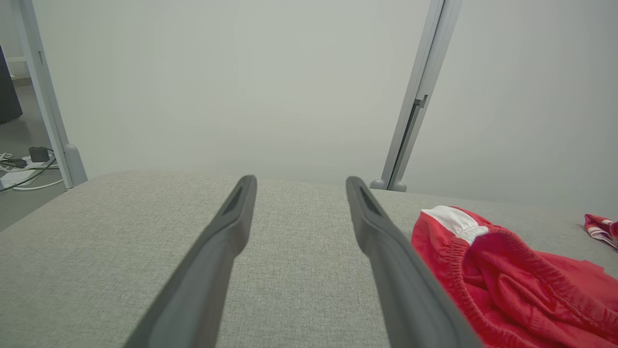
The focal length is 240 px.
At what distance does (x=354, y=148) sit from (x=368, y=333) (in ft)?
1.76

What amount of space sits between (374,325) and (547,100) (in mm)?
775

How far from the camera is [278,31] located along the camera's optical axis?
0.56 metres

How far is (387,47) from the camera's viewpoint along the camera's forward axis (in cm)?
56.7

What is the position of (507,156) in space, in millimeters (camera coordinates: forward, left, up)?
(679, -581, 34)

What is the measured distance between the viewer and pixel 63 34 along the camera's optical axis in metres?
0.57

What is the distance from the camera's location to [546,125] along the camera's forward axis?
63.3 centimetres

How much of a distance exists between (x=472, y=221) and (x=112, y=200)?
1.472 ft

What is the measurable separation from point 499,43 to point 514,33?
3.8 cm

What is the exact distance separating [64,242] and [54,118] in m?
0.70

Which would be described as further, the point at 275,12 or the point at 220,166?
the point at 220,166

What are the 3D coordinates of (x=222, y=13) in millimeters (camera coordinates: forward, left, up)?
(545, 205, 363)

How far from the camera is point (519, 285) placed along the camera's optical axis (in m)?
0.20

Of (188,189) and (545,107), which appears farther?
(545,107)

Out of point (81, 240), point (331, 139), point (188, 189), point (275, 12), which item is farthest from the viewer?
point (331, 139)

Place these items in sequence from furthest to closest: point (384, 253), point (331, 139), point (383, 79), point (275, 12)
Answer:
point (331, 139)
point (383, 79)
point (275, 12)
point (384, 253)

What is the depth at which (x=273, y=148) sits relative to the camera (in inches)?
27.28

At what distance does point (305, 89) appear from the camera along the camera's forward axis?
616 millimetres

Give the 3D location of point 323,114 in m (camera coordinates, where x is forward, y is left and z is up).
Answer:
(0.645, -0.040, 0.145)

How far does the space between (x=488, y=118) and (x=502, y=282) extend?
1.900ft

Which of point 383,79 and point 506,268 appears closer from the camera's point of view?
point 506,268

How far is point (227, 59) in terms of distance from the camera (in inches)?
23.21

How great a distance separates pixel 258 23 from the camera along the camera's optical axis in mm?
552
